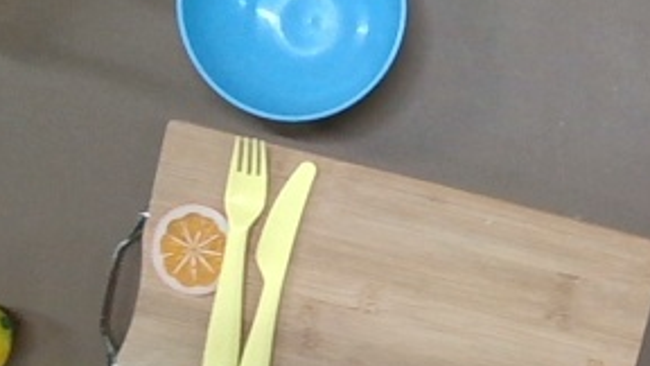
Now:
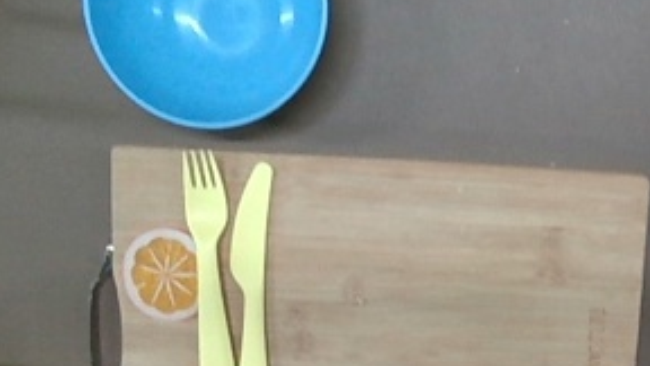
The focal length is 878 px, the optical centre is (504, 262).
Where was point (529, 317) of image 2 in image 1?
[529, 355]
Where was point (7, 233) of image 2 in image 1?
[49, 182]
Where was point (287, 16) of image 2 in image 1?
[362, 31]
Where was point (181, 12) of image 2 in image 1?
[264, 8]
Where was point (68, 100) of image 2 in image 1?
[137, 69]
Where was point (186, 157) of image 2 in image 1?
[238, 142]
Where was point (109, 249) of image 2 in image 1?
[143, 215]
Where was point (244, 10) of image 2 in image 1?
[323, 18]
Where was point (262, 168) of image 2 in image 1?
[307, 167]
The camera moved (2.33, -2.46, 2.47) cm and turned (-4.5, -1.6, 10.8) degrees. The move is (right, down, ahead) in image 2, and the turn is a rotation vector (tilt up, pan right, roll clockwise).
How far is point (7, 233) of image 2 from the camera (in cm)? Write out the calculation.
In image 1: (49, 182)
Lens distortion: small
Without the rotation = (49, 182) rotated by (4.5, 1.6, -10.8) degrees = (64, 198)
Disparity in x = 64 - 7 = 57 px
Pixels from centre = 64 - 504 = -440 px
Depth = (focal length * move right - pixels from centre * move ahead) / disparity = (878 * 2.33 - (-440) * 2.47) / 57 = (2045.74 - (-1086.8)) / 57 = 3132.54 / 57 = 55.0 cm
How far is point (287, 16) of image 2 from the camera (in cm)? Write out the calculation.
In image 1: (362, 31)
Lens distortion: small
Without the rotation = (362, 31) rotated by (4.5, 1.6, -10.8) degrees = (336, -13)
Disparity in x = 336 - 287 = 49 px
Pixels from centre = 336 - 504 = -168 px
Depth = (focal length * move right - pixels from centre * move ahead) / disparity = (878 * 2.33 - (-168) * 2.47) / 49 = (2045.74 - (-414.96)) / 49 = 2460.7 / 49 = 50.2 cm
